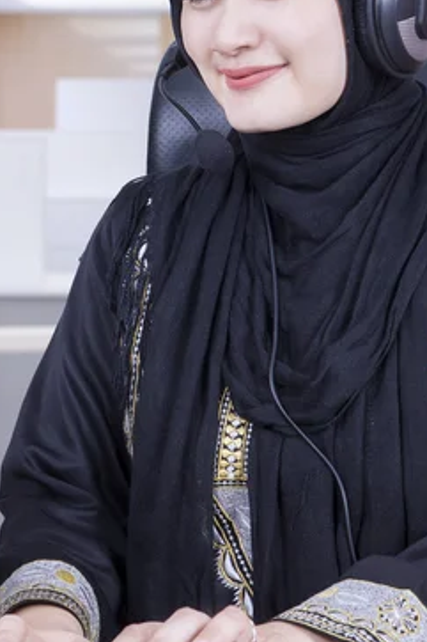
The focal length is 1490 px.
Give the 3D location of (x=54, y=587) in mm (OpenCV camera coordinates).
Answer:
(-114, 191, 1077)

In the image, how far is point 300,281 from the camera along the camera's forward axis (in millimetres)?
1157

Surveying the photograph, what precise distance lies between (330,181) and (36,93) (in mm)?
15061

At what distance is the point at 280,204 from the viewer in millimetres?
1159

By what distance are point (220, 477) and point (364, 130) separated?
29cm

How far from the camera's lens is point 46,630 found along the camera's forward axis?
0.97m

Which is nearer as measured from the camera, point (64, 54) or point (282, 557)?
point (282, 557)

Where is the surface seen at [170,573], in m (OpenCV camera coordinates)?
(-0.03, 0.20, 1.17)

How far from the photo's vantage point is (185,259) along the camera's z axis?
1.20 m

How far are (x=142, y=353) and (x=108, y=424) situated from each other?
0.23 ft

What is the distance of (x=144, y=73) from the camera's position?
1620cm

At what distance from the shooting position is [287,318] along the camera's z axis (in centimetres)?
115

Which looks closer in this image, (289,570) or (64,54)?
(289,570)

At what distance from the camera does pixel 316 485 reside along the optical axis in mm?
1110

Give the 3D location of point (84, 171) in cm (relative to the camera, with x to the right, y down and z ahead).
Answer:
(-46, -53, 524)

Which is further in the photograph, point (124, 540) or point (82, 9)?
point (82, 9)

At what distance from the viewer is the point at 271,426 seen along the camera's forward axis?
112cm

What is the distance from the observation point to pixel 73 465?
1.20 m

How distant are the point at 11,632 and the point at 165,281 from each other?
1.42 ft

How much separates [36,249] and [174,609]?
103 inches

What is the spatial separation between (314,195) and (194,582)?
1.03ft
